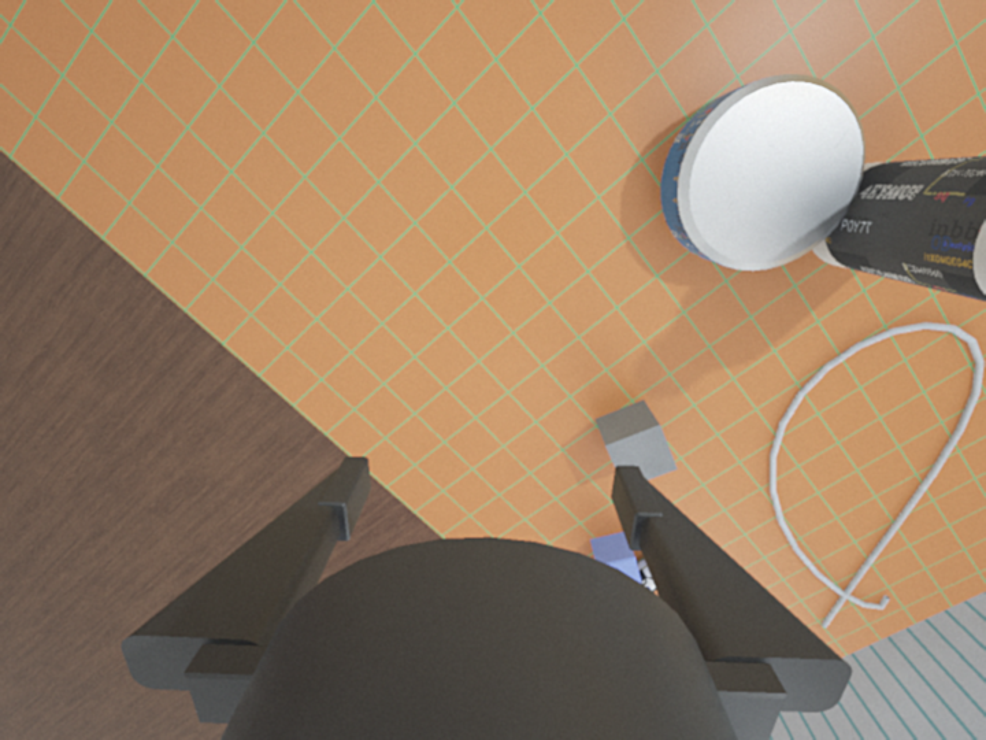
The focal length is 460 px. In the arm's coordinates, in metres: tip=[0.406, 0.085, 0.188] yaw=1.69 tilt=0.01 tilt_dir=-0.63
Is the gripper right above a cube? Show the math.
Cube: pixel (637, 440)
Where the gripper would land: (498, 328)
Gap right in the image ≈ 0.083 m
Gap up in the image ≈ -0.055 m
Image right, in the arm's axes = (cos(yaw), sin(yaw)) = (cos(1.69), sin(1.69)) = (-0.119, 0.993)
Image up, in the arm's axes = (-sin(yaw), cos(yaw)) = (-0.993, -0.119)
Move = gap right * image right + gap up * image up = 0.083 * (-0.119, 0.993) + (-0.055) * (-0.993, -0.119) = (0.045, 0.089) m
Goal = tip + move = (0.406, 0.085) + (0.045, 0.089) = (0.451, 0.174) m
Length of the move = sqrt(0.045^2 + 0.089^2) = 0.100 m
Lined up (within 0.02 m)? 0.100 >= 0.02, so no
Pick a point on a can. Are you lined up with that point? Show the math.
Can: pixel (763, 171)
Where the gripper would land: (498, 328)
Gap right in the image ≈ 0.120 m
Gap up in the image ≈ 0.089 m
Image right, in the arm's axes = (cos(yaw), sin(yaw)) = (cos(1.69), sin(1.69)) = (-0.119, 0.993)
Image up, in the arm's axes = (-sin(yaw), cos(yaw)) = (-0.993, -0.119)
Move = gap right * image right + gap up * image up = 0.120 * (-0.119, 0.993) + 0.089 * (-0.993, -0.119) = (-0.103, 0.109) m
Goal = tip + move = (0.406, 0.085) + (-0.103, 0.109) = (0.303, 0.194) m
Length of the move = sqrt((-0.103)^2 + 0.109^2) = 0.150 m
Lined up (within 0.02 m)? 0.150 >= 0.02, so no
